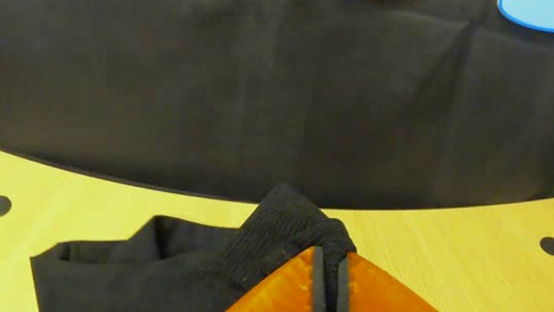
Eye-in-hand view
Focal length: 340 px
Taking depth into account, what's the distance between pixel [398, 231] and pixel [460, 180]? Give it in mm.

Approximately 172 mm.

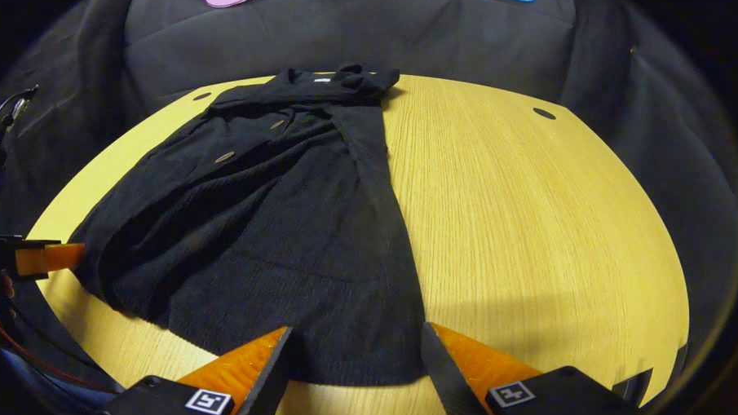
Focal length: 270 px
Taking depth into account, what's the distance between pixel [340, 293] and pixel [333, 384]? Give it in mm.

Approximately 60 mm.

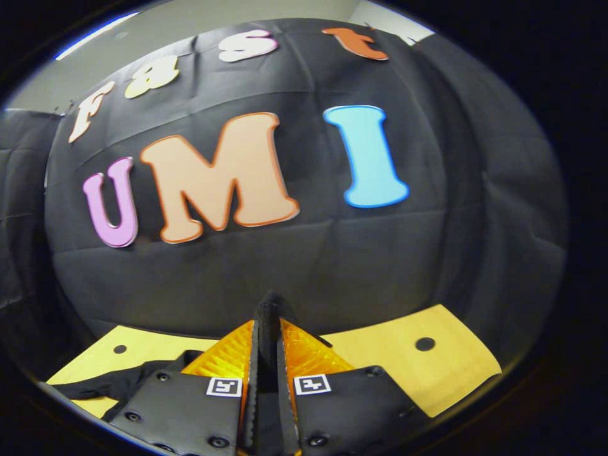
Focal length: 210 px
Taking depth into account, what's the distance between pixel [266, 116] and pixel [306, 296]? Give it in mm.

Approximately 497 mm.

